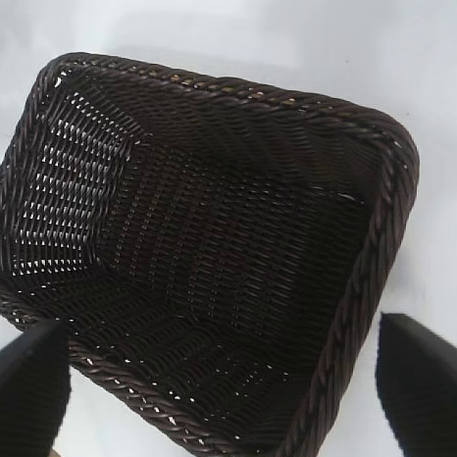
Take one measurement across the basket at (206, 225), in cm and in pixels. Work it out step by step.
Real size ≈ 18.6 cm
Edge pixels: (127, 404), (245, 82)
Size in pixels = sqrt((245 - 127)^2 + (404 - 82)^2) = 343 px
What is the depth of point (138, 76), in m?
0.32
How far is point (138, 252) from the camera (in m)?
0.40
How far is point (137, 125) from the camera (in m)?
0.42
